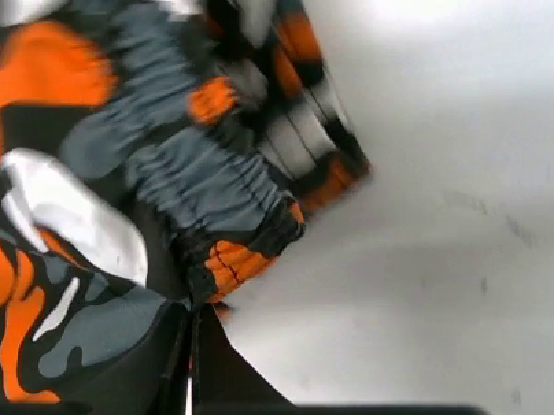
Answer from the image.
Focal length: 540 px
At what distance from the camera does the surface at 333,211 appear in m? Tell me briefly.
Somewhere near 0.215 m.
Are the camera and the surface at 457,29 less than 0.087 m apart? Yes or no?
No
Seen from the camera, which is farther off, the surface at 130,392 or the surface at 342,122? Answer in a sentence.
I think the surface at 342,122.
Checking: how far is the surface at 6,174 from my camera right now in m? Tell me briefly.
0.185 m, roughly.
